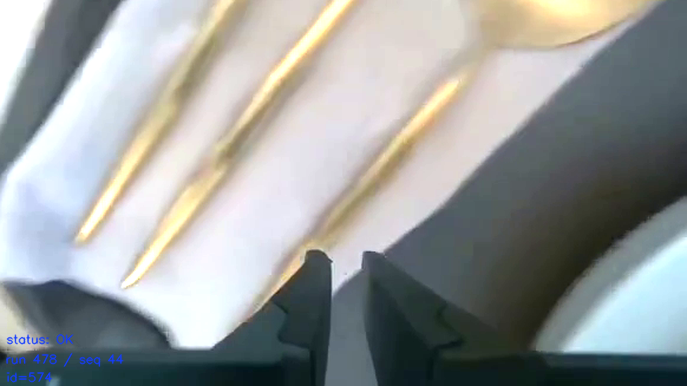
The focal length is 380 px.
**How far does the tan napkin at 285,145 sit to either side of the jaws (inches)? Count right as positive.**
-0.7

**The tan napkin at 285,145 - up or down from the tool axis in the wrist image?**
up

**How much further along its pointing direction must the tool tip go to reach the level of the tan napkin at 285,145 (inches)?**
1.2

